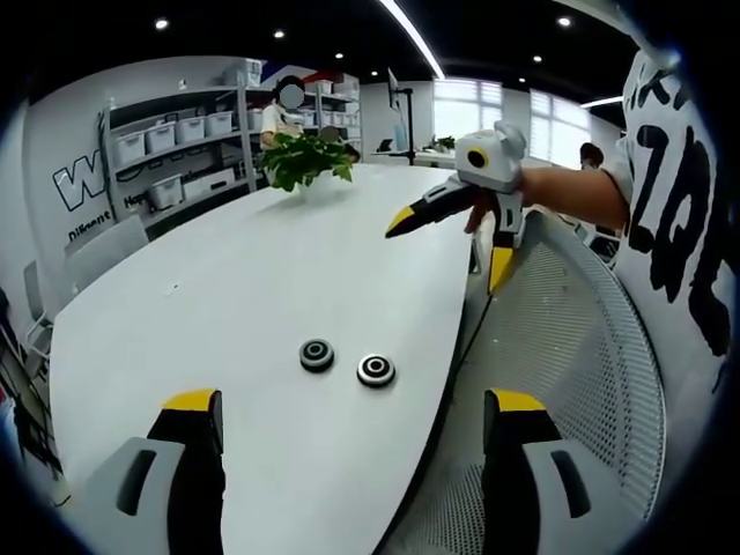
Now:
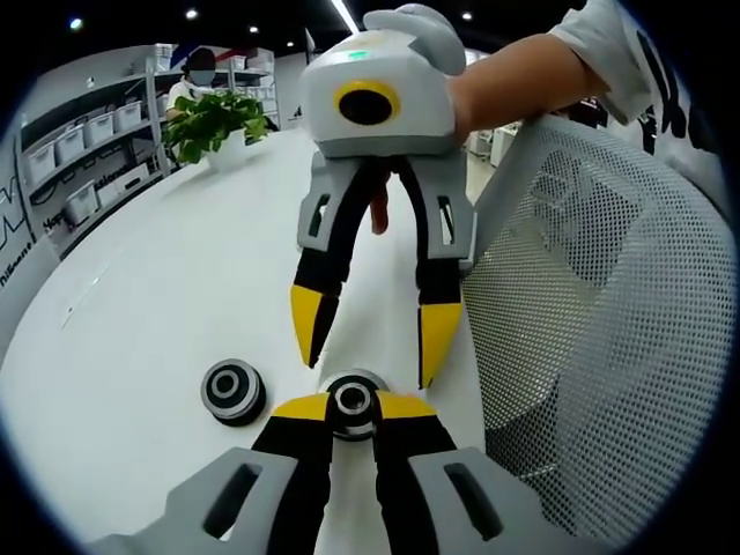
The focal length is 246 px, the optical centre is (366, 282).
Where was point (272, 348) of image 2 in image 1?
[341, 339]
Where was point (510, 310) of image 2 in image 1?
[481, 346]
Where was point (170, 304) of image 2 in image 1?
[276, 303]
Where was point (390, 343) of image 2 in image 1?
[404, 349]
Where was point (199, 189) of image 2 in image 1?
[292, 216]
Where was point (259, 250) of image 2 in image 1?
[341, 282]
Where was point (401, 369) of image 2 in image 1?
[406, 362]
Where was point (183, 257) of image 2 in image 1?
[285, 274]
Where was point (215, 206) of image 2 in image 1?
[308, 238]
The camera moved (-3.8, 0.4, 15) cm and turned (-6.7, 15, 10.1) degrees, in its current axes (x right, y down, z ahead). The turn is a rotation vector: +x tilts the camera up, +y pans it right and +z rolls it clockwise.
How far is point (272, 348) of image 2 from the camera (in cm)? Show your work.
Same point in image 1: (341, 339)
Lens distortion: too large to triangulate
Depth by eye ≈ 16.4 cm
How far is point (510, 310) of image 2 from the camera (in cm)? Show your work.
Same point in image 1: (481, 346)
Lens distortion: too large to triangulate
Depth by eye ≈ 17.3 cm
